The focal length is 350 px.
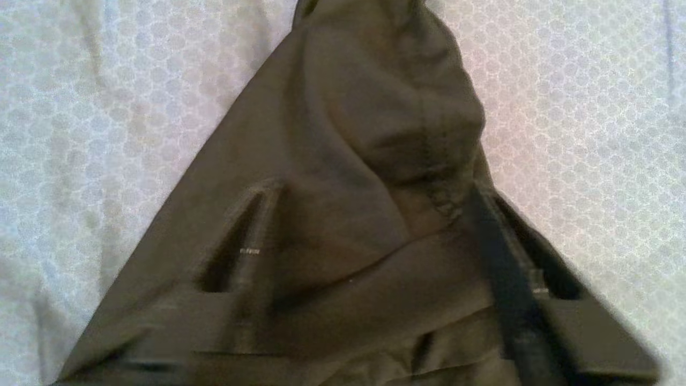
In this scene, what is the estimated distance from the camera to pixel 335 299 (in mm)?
123

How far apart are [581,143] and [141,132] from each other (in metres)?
0.206

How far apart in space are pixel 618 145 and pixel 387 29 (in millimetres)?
140

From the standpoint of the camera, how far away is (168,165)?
0.454ft

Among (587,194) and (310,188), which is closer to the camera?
(310,188)

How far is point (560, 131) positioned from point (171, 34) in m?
0.187

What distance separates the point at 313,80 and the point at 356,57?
0.018m

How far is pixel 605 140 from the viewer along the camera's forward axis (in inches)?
6.94

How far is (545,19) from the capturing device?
176 mm

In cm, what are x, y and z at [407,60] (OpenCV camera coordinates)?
(2.4, -5.0, 12.9)

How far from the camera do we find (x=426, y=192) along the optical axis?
0.432 ft

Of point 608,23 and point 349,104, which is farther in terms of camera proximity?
point 608,23

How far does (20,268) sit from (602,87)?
0.893 ft

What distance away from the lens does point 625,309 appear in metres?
0.170

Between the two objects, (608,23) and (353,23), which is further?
(608,23)

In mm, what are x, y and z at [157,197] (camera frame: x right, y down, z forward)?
(-73, 1, 135)

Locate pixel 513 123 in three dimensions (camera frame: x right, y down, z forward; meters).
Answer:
(0.084, -0.035, 0.170)

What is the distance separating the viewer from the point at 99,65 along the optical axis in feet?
0.445

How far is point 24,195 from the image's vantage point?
0.127 metres

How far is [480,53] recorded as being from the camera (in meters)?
0.170

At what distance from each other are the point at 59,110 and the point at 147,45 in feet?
0.136
